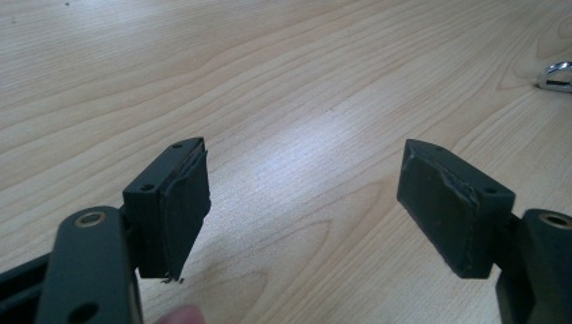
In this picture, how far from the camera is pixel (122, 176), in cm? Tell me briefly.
From where the picture was taken, pixel (122, 176) is about 14.2 cm away.

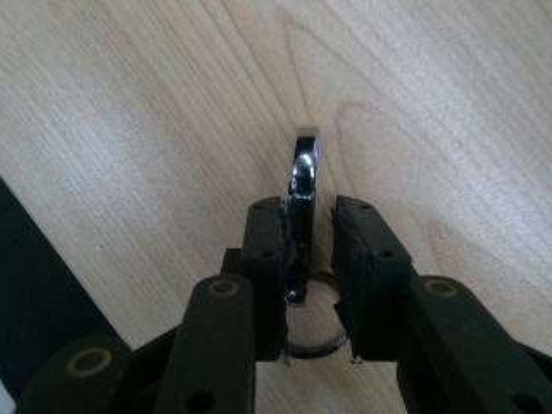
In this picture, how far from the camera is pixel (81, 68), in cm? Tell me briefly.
From where the picture was taken, pixel (81, 68) is about 11.5 cm away.

